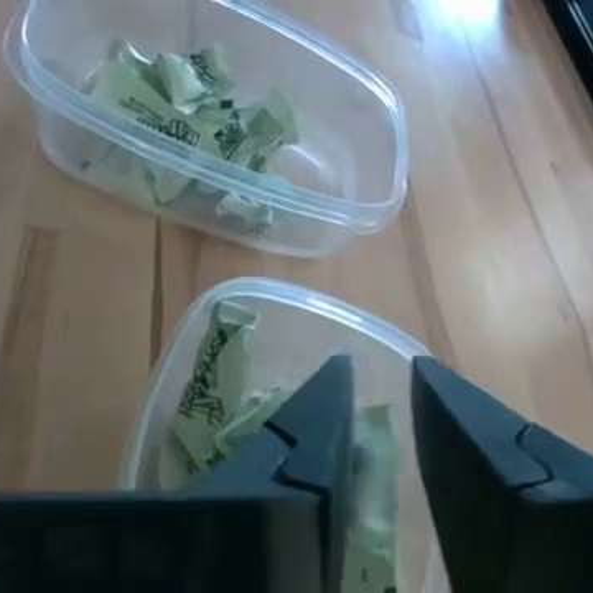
Q: What offset, measured in the gripper's frame, separates the fingertips from the larger container at (351, 96)? Roughly is fine. Spell it out.
A: Left by eight millimetres, up by fifty-four millimetres, forward by one hundred seventy-one millimetres.
